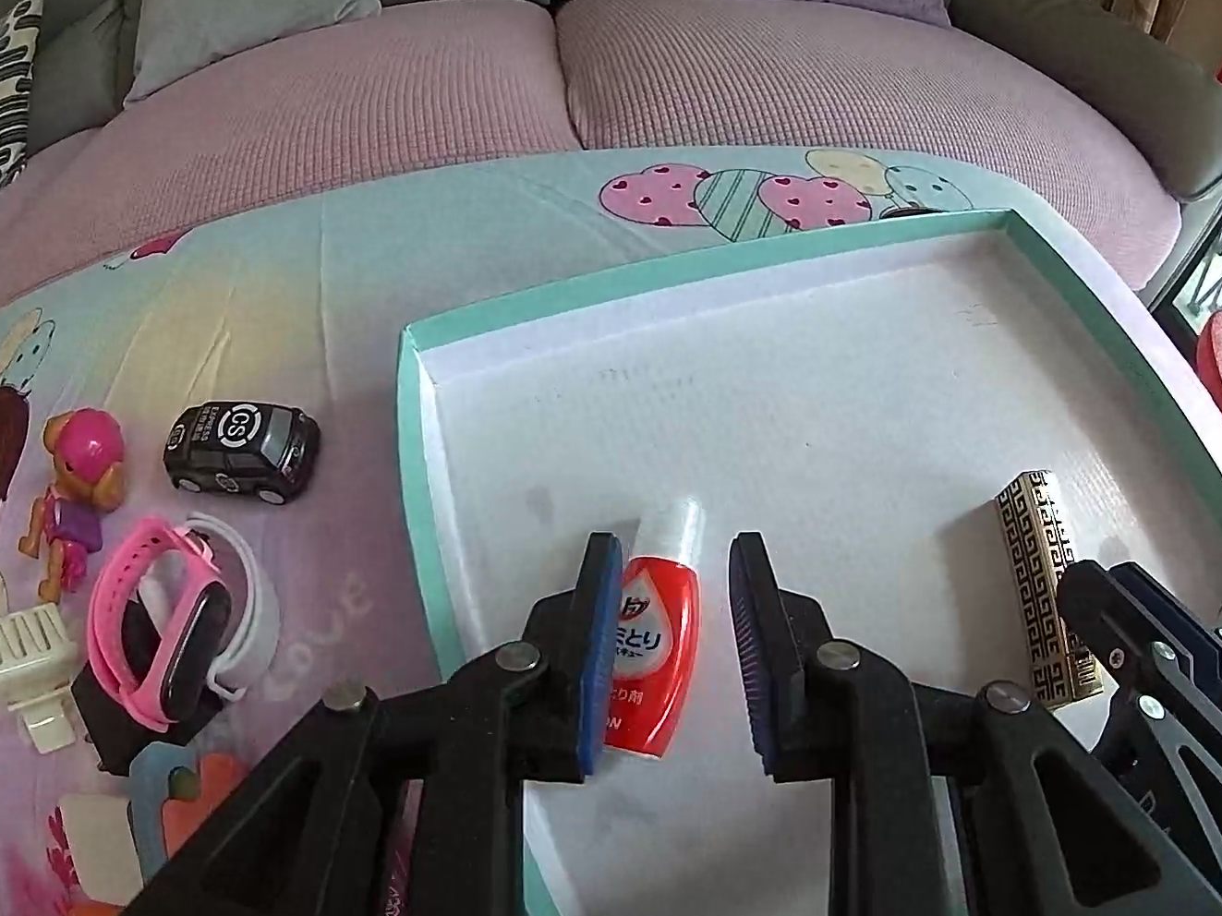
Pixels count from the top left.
Toward the tray near column 844, row 392, the white cap near column 670, row 530 must move in the image in this vertical direction: up.
direction to move the tray near column 844, row 392 to reach the black toy car near column 234, row 447, left or right: left
The white cap near column 670, row 530 is placed, relative to the black toy car near column 234, row 447, to the right in this shot.
